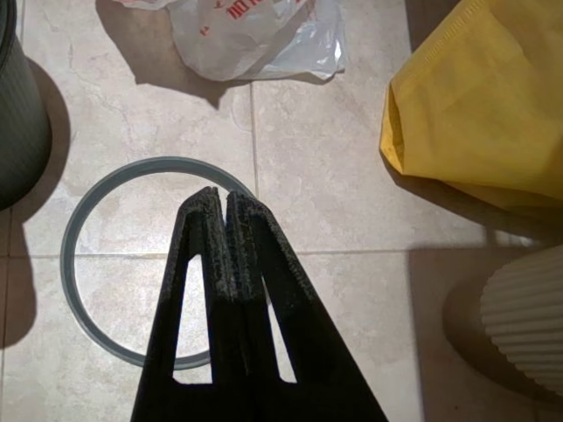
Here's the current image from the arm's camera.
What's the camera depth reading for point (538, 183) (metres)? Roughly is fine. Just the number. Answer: 0.61
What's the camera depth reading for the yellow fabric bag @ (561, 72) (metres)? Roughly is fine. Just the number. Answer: 0.52
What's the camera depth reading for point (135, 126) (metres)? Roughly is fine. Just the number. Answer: 0.70
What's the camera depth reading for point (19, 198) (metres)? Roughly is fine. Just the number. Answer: 0.65
